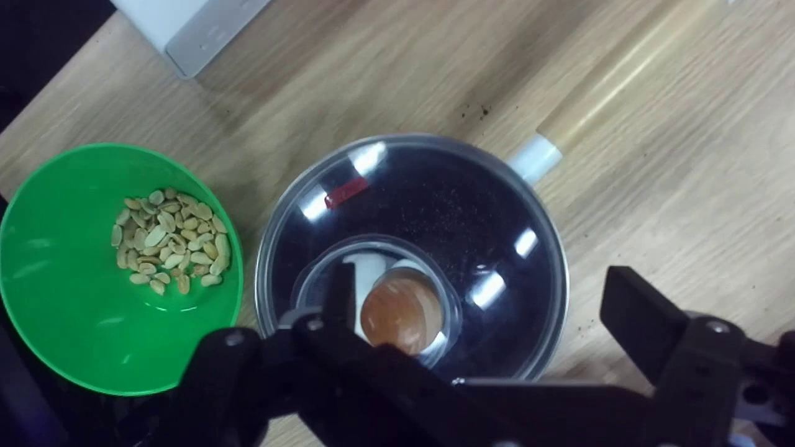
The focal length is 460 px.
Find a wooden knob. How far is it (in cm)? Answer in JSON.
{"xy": [399, 314], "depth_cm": 18.0}
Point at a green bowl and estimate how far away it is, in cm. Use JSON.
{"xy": [72, 285], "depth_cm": 30.8}
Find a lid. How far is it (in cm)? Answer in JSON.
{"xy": [435, 229], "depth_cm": 23.8}
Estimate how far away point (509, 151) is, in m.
0.310
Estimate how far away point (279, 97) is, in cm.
32.0
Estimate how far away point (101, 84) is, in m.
0.331
